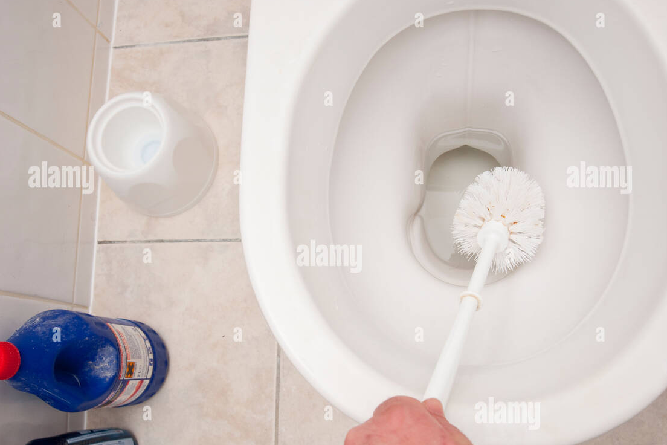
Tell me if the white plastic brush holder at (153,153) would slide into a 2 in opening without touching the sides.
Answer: No.
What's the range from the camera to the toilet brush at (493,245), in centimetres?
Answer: 48.1 cm.
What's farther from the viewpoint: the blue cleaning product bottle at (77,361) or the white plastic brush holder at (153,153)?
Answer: The white plastic brush holder.
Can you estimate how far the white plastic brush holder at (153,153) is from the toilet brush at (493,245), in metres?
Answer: 0.390 m.
